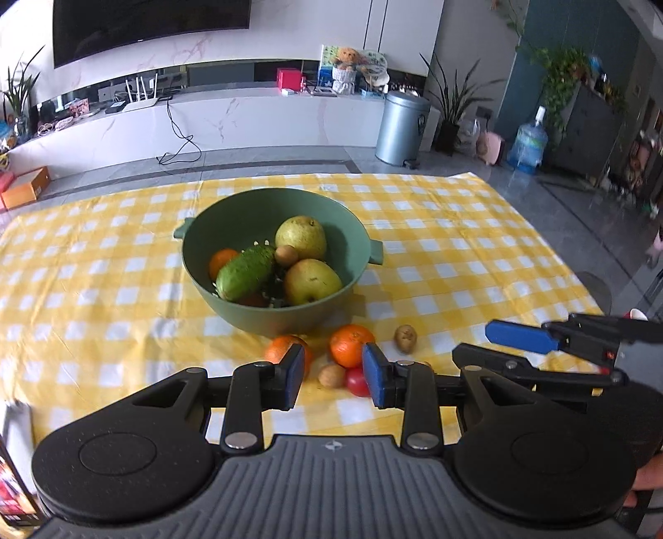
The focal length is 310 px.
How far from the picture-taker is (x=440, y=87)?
5.494 feet

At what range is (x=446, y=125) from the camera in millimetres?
1768

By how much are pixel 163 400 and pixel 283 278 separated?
0.24 metres

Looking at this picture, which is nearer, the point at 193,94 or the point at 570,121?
the point at 193,94

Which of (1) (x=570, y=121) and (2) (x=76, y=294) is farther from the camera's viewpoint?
(1) (x=570, y=121)

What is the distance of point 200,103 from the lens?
1.29 meters

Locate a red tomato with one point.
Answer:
[356, 381]

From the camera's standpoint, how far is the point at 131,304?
0.31 metres

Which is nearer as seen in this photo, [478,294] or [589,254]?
[478,294]

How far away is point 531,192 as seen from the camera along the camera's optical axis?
5.769 ft

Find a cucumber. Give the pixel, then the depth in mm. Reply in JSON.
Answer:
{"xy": [245, 273], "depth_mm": 247}

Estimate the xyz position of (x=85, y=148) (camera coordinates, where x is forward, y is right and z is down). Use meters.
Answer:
(1.191, -1.368, -0.711)

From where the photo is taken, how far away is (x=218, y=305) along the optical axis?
0.825ft

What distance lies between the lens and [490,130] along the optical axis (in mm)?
2070

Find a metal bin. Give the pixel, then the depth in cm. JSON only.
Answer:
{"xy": [401, 129], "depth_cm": 144.9}

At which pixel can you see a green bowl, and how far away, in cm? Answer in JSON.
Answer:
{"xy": [232, 302], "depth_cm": 24.0}

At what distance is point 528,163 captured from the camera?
198.3cm

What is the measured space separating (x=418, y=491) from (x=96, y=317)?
1.259ft

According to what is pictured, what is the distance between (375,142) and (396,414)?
5.703ft

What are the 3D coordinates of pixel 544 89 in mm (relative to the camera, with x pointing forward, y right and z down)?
(1799, 1801, -1597)

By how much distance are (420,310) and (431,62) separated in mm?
1986
